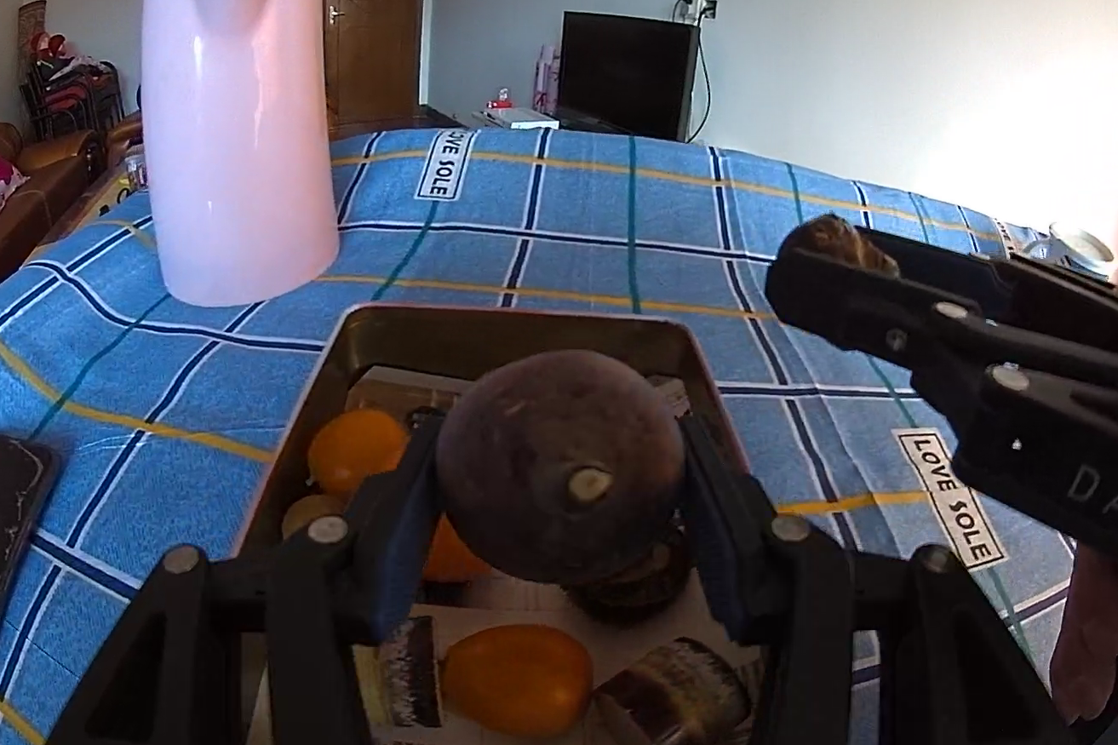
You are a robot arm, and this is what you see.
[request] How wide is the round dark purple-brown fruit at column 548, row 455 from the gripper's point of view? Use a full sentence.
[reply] The breadth of the round dark purple-brown fruit at column 548, row 455 is about 4.7 cm.
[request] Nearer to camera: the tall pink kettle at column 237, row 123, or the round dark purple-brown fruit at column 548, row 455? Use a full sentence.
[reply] Measured from the camera, the closer of the tall pink kettle at column 237, row 123 and the round dark purple-brown fruit at column 548, row 455 is the round dark purple-brown fruit.
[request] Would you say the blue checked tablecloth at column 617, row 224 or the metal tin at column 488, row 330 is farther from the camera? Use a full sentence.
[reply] As for the blue checked tablecloth at column 617, row 224 and the metal tin at column 488, row 330, the farther away is the blue checked tablecloth.
